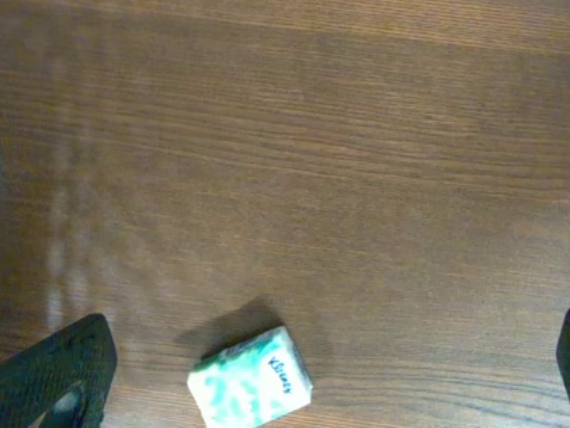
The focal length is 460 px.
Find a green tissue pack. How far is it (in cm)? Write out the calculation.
Position in the image: (249, 385)
Edge pixels: (198, 406), (301, 362)
Apparent span = sqrt((301 - 198)**2 + (406 - 362)**2) = 112 px
True span ~ 7.7 cm
Distance from the camera = focal length * true span / apparent span = 460 * 7.7 / 112 = 31.6 cm
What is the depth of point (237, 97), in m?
0.336
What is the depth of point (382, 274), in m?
0.334
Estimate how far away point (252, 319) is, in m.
0.340
